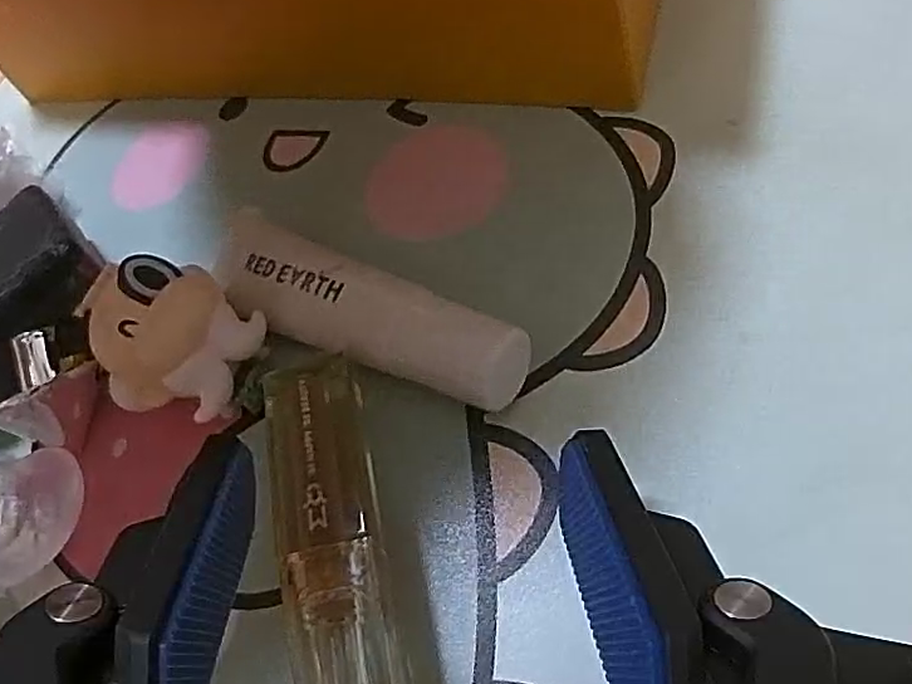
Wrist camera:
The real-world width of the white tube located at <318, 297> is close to two centimetres.
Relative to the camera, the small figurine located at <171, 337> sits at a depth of fifteen centimetres.
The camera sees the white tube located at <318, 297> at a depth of sixteen centimetres.
